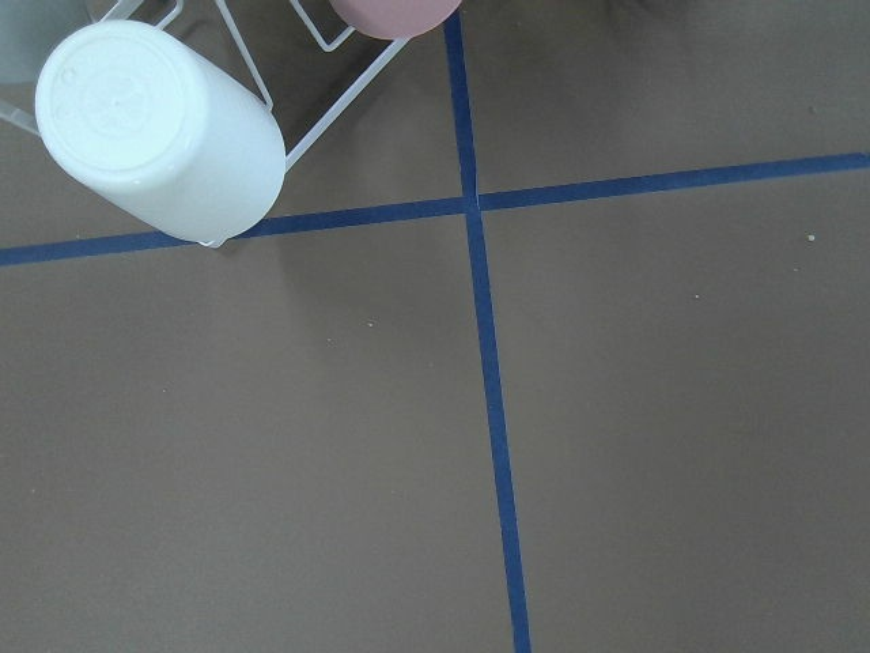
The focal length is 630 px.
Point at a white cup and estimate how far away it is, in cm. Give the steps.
Position in the image: (143, 121)
Opposite edges: (49, 57), (269, 205)
Size in pixels = sqrt((269 - 49)^2 + (205 - 57)^2) = 265 px
Physical size ≈ 9.5 cm
Depth = focal length * physical size / size in pixels = 630 * 9.5 / 265 = 22.6 cm
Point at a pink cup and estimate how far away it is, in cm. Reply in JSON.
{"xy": [375, 23], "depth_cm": 29.9}
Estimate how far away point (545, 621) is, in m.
0.379
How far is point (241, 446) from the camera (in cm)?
37.3
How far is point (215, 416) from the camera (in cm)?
37.2
